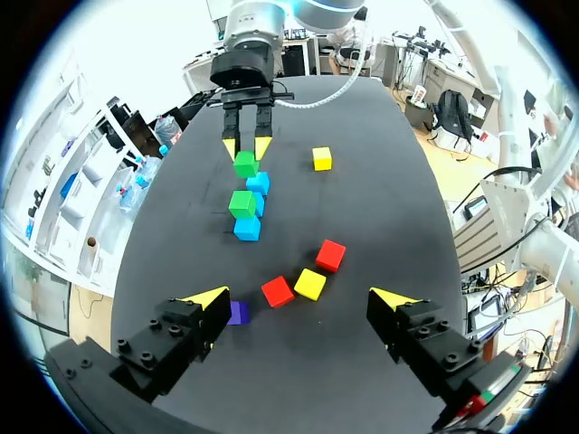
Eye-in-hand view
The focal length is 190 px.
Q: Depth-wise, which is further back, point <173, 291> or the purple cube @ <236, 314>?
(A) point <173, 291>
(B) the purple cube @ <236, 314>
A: (A)
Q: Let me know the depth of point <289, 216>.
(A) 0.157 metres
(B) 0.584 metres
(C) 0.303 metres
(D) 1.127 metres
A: (C)
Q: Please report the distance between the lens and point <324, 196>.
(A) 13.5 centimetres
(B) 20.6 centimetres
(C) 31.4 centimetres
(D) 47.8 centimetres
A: (C)
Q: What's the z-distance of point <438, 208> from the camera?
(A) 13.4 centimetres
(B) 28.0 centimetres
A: (B)
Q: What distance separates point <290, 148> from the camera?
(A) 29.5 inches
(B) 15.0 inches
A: (B)
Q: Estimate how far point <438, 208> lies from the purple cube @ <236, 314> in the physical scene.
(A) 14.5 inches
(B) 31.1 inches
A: (A)
